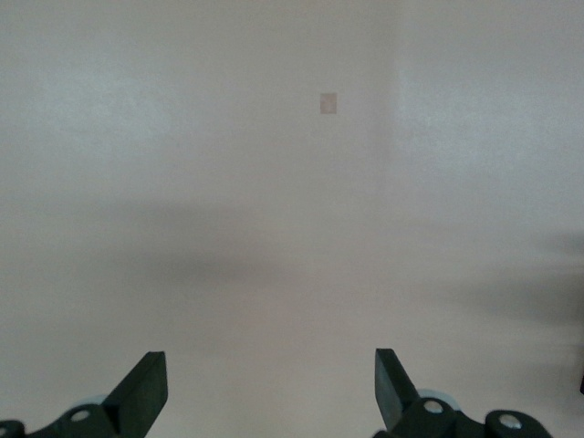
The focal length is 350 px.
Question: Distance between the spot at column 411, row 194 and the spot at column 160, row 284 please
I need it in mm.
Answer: about 423 mm

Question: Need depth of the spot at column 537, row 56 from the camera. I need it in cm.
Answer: about 48.7 cm

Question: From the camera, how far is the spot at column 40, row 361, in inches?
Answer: about 24.3 in

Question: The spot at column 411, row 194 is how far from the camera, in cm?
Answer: about 52.9 cm

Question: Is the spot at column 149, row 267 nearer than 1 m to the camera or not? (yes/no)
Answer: yes

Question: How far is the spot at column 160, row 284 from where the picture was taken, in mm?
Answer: about 579 mm

